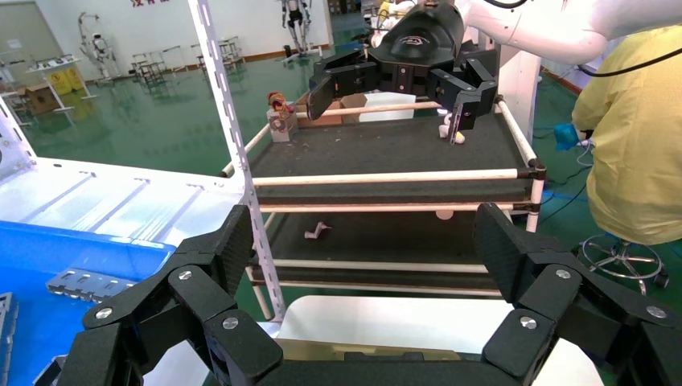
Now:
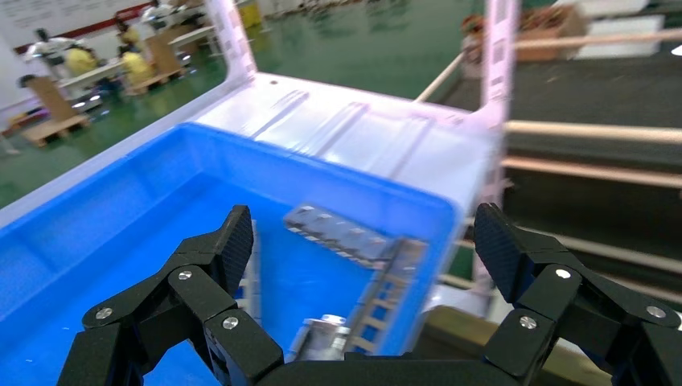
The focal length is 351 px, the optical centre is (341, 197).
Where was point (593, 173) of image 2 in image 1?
[363, 209]
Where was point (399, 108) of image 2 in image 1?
[175, 180]
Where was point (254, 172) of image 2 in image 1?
[17, 250]
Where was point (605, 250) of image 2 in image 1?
[391, 266]
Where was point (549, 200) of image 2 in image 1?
[354, 234]
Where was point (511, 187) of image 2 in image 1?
[326, 229]
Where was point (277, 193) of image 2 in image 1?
[43, 265]
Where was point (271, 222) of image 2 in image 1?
[34, 291]
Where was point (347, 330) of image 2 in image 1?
hidden
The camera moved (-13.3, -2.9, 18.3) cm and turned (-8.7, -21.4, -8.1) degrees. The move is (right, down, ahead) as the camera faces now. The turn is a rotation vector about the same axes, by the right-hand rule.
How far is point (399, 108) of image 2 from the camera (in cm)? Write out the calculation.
In image 1: (175, 180)
Lens distortion: small
Corrected for the turn = (175, 180) rotated by (8.7, 21.4, 8.1) degrees = (322, 117)
Shift in x = 322 − 399 = -77 px
Pixels from centre = 322 − 341 = -19 px
Depth = (focal length × move right − pixels from centre × move ahead) ÷ shift = (351 × (-13.3) − (-19) × 18.3) ÷ (-77) = (-4668.3 − (-347.7)) ÷ (-77) = -4320.6 ÷ (-77) = 56.1 cm
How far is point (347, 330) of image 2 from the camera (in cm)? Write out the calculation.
In image 1: hidden, so can't triangulate
Depth ≈ 28.0 cm
